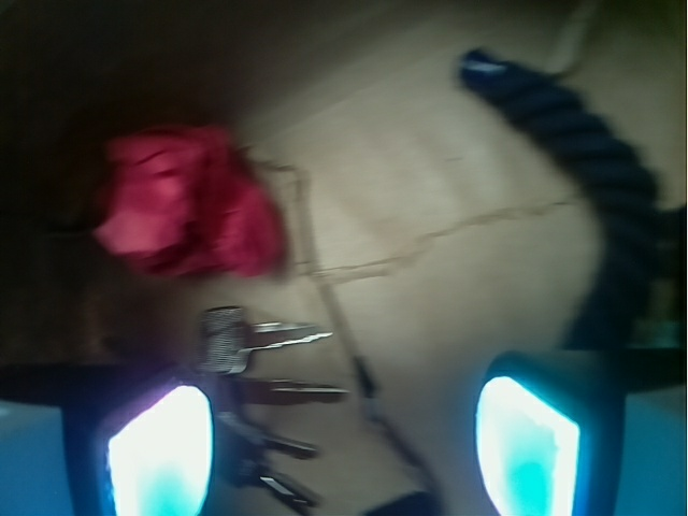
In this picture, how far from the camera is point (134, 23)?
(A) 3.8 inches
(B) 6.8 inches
(A) 3.8 inches
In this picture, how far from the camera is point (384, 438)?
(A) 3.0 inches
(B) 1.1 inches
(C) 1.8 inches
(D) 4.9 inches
(D) 4.9 inches
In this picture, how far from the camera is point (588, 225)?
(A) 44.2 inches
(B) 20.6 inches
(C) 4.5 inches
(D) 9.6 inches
(C) 4.5 inches
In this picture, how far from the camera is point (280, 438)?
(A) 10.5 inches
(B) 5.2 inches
(B) 5.2 inches
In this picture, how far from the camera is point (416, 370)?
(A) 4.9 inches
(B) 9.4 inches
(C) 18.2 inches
(A) 4.9 inches
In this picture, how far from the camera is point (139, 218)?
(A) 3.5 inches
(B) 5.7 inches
(A) 3.5 inches
